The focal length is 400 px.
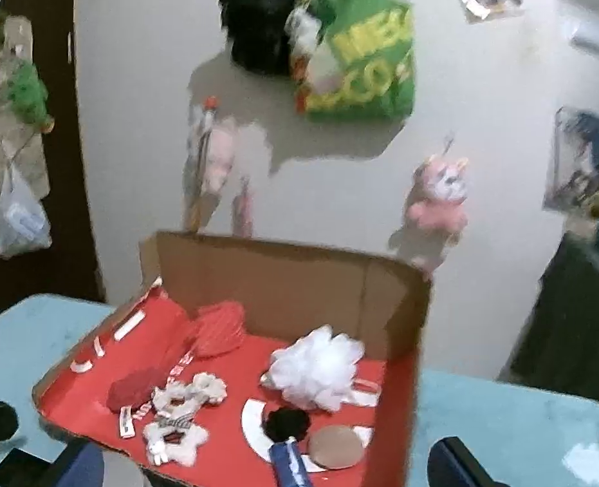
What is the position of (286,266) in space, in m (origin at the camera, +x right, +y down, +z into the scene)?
(-0.015, 0.027, 0.469)

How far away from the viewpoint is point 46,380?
1.057 ft

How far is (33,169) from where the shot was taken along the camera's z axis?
120.6 cm

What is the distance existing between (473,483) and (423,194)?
44.19 inches

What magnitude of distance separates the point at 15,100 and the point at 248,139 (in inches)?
33.20

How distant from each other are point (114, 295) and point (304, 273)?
60.34 inches

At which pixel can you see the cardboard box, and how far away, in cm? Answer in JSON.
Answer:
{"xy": [295, 274], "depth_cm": 47.0}

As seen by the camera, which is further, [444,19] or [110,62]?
[110,62]

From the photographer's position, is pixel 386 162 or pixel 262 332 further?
pixel 386 162

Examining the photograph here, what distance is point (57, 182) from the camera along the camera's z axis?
136.6 cm

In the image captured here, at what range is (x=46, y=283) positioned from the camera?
1351 mm

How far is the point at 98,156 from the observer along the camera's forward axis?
1.48 meters

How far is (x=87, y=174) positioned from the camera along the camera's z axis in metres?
1.52

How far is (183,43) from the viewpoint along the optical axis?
1.22 m

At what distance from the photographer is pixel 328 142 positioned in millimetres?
1218

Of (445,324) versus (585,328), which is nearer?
(585,328)

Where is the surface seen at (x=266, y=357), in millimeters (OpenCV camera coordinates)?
(-40, 140, 471)

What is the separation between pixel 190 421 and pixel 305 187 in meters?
1.01
